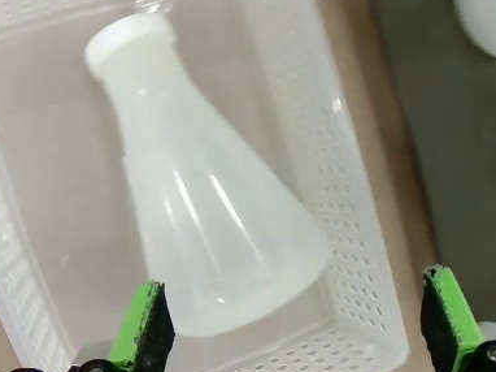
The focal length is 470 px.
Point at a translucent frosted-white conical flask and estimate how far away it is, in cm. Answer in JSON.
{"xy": [205, 225], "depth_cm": 23.5}
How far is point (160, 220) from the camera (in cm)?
23.6
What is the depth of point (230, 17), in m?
0.315
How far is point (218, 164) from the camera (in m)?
0.241
